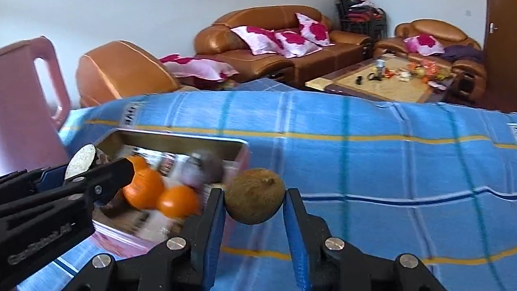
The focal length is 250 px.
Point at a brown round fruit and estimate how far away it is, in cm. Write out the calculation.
Pixel: (254, 196)
Edge pixels: (232, 218), (276, 174)
Size in pixels = √((276 - 232)² + (218 - 174)²) = 62 px
Real size ≈ 2.9 cm
Distance from the camera = focal length · real size / size in pixels = 250 · 2.9 / 62 = 11.7 cm
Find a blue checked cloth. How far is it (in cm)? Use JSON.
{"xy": [443, 183], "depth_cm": 22.4}
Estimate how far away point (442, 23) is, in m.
2.579
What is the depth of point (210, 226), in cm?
8.7
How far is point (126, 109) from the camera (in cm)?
37.0
